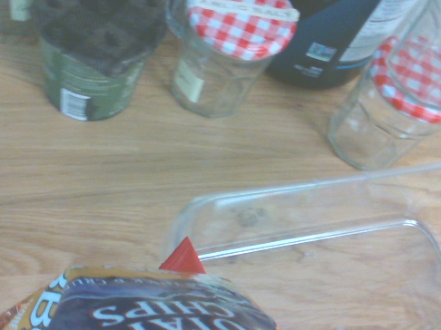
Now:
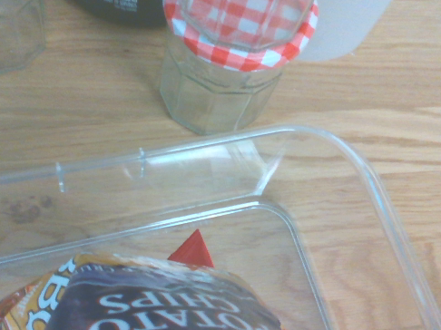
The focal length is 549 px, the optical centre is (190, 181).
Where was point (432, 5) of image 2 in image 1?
out of view
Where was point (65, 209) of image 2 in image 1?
[275, 218]
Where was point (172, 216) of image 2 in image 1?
[348, 227]
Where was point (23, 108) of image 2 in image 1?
[234, 143]
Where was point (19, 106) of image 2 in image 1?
[231, 142]
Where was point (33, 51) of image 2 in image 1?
[241, 102]
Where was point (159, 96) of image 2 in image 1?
[326, 139]
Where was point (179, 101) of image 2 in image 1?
[351, 143]
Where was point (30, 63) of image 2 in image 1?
[234, 110]
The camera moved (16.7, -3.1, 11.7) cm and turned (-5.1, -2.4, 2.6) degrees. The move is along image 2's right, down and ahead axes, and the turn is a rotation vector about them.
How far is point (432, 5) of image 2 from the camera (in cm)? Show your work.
In image 1: out of view, so can't triangulate
Depth by eye ≈ 46.6 cm
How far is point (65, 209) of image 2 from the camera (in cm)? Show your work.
In image 1: (275, 218)
Lens distortion: small
Without the rotation = (275, 218) rotated by (5.1, 2.4, -2.6) degrees = (299, 165)
Shift in x = 299 - 65 = 234 px
Pixels from centre = 299 - 190 = 109 px
Depth = (focal length * move right - pixels from centre * move ahead) / shift = (549 * 16.7 - 109 * 11.7) / 234 = (9168.3 - 1275.3) / 234 = 7893 / 234 = 33.7 cm
